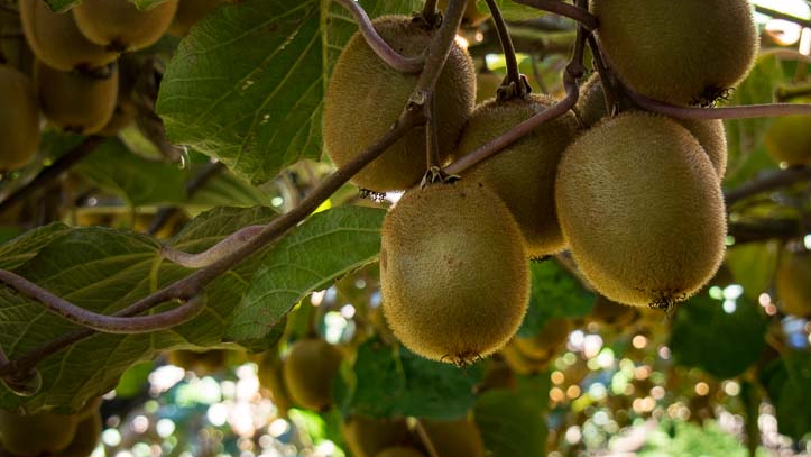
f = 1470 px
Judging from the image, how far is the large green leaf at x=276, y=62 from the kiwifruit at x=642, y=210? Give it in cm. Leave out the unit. 17.8
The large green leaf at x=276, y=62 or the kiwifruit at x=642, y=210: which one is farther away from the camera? large green leaf
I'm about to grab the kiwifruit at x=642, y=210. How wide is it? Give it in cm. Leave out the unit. 5.1
